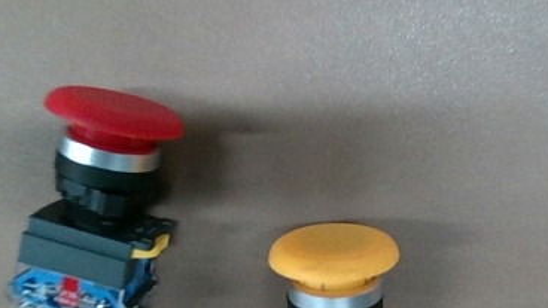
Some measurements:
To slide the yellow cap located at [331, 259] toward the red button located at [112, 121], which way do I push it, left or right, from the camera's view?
left

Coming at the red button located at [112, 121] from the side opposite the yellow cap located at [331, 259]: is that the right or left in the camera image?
left

